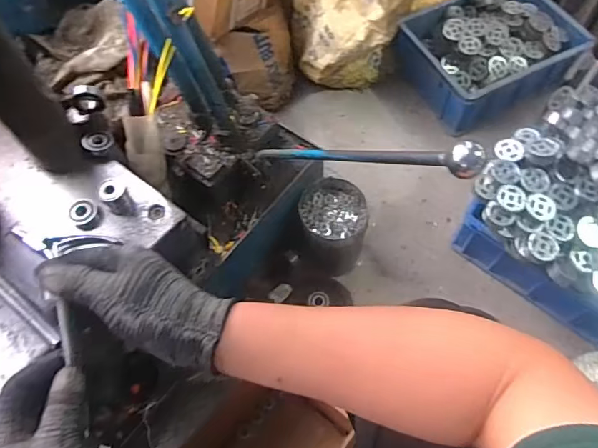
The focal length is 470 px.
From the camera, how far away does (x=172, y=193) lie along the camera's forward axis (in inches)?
29.16

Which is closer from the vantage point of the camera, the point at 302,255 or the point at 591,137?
the point at 591,137

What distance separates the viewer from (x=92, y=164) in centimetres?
64.0

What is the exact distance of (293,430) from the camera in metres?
0.849

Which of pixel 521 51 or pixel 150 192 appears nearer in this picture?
pixel 150 192

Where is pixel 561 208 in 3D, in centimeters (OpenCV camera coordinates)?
(47.2, -2.6, 80.9)

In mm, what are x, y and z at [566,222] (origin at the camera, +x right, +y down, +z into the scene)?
(479, -2, 805)

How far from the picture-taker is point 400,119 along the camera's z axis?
1.208 meters

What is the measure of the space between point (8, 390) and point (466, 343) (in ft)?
1.225

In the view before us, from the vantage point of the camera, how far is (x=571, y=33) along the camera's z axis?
3.773ft

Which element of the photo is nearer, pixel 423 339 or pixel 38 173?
pixel 423 339

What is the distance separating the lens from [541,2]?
1.173 meters

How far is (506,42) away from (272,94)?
592mm

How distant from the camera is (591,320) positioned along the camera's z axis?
0.927 metres

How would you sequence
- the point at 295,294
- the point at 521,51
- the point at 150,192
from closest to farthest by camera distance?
the point at 150,192 → the point at 295,294 → the point at 521,51

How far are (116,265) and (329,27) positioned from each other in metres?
0.814

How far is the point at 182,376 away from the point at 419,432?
63.5 cm

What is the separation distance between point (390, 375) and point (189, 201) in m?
0.502

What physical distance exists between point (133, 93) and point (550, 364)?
0.595 m

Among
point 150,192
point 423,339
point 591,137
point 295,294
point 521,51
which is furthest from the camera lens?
point 521,51

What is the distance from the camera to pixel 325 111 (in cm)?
127.7

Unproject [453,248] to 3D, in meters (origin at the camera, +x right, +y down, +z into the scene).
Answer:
(0.349, 0.055, 1.031)

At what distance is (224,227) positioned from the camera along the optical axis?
0.784 m
